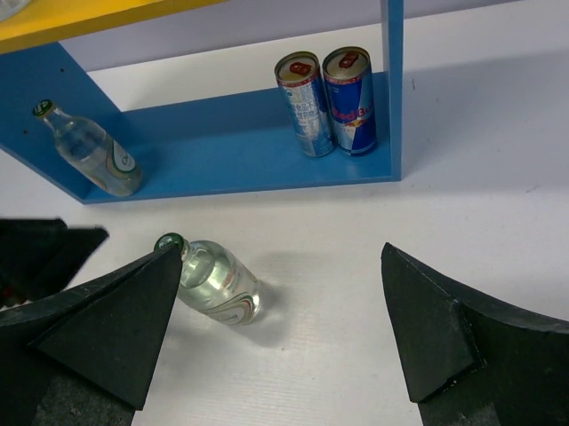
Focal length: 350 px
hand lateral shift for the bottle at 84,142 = Left by 27cm.
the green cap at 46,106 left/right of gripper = Left.
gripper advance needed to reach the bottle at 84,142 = 28cm.
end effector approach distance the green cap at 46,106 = 28cm.
